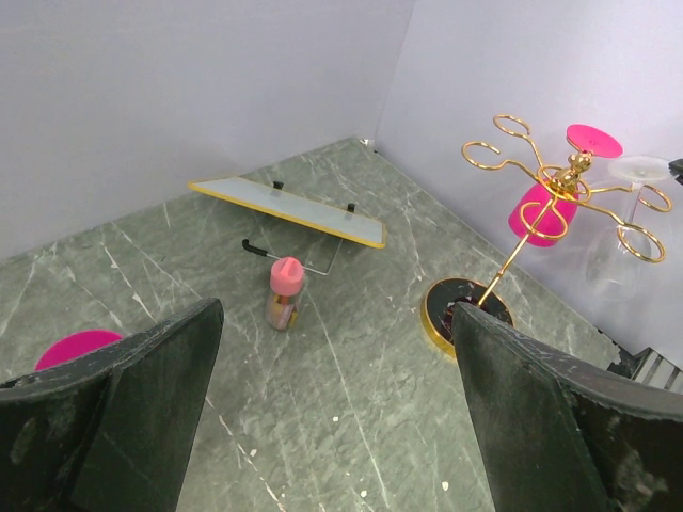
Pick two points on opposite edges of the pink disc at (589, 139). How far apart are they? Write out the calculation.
Physical span ≈ 7.6 cm
Endpoints: (567, 132), (623, 150)
Apparent span = √((623 - 567)² + (150 - 132)²) = 59 px
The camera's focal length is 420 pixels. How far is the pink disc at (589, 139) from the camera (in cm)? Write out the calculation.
Depth = focal length × physical span / apparent span = 420 × 7.6 / 59 = 54.1 cm
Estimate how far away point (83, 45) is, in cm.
49.4
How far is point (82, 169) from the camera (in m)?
0.60
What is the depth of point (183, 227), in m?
0.71
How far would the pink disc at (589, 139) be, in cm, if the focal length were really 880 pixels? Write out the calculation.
Depth = focal length × physical span / apparent span = 880 × 7.6 / 59 = 113.4 cm
